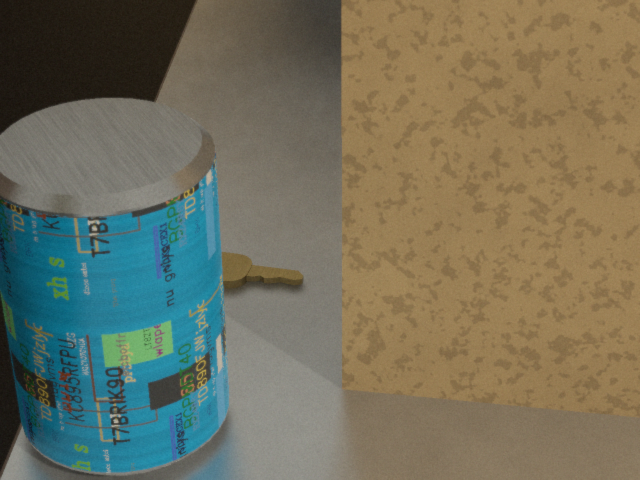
how far the key at <246, 271> from the can at <113, 283>
about 5.9 inches
Find the distance between the can at <113, 283> and the camera.
about 16.5 inches
In this picture, how far from the camera is the key at <246, 271>?
about 22.3 inches
